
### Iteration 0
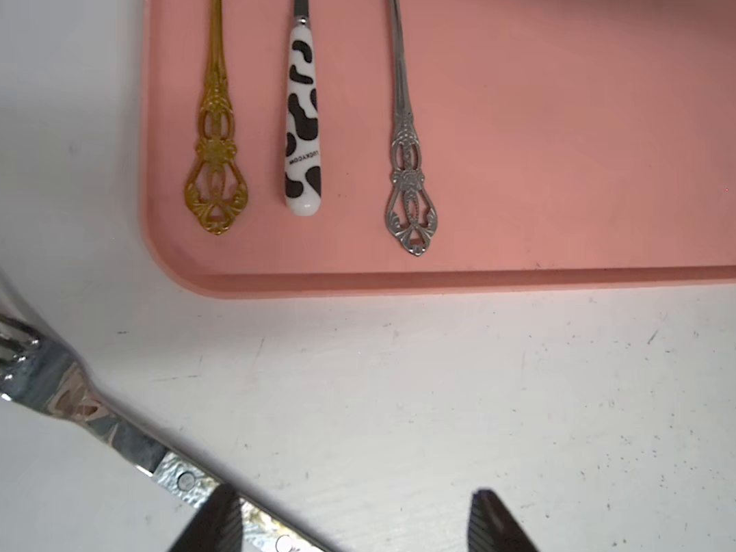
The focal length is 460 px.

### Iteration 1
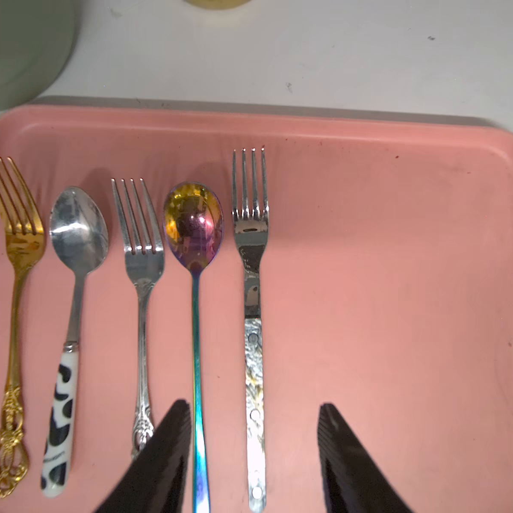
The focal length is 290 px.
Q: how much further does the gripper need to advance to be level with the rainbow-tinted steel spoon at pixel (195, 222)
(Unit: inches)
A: 4.3
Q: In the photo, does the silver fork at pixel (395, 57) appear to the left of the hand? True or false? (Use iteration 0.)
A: False
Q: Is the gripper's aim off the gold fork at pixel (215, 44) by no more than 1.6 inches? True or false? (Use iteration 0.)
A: False
